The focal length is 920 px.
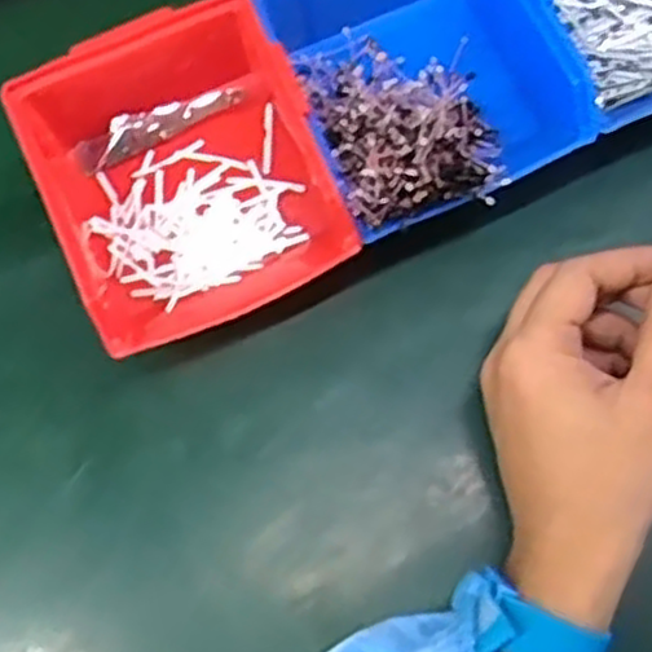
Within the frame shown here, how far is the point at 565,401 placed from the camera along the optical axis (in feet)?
1.13

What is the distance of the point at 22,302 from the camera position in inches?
17.80

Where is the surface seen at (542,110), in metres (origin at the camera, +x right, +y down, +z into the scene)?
(0.108, -0.107, 0.448)

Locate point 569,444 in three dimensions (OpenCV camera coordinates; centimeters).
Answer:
(9.2, 4.4, 34.5)

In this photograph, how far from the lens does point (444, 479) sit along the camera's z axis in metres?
0.43

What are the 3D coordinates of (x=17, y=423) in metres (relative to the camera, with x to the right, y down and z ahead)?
(-0.147, 0.046, 0.453)

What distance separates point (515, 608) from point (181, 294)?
20.7 centimetres

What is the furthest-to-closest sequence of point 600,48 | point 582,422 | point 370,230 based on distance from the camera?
point 600,48 → point 370,230 → point 582,422

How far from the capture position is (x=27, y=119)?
0.42 metres

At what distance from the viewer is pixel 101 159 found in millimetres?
469

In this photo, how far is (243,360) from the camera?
456 mm

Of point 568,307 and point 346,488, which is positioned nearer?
point 568,307

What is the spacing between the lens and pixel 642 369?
0.35 meters

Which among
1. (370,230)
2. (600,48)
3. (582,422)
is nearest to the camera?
(582,422)

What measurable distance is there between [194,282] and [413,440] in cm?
12.8

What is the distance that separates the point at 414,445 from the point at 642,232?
0.15 metres

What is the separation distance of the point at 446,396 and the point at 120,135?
21.0cm

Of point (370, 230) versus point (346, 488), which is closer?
point (370, 230)

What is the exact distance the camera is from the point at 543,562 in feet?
1.14

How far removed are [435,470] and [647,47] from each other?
230 mm

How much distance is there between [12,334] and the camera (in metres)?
0.45

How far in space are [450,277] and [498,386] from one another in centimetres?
9.2

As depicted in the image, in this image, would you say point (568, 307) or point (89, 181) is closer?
point (568, 307)
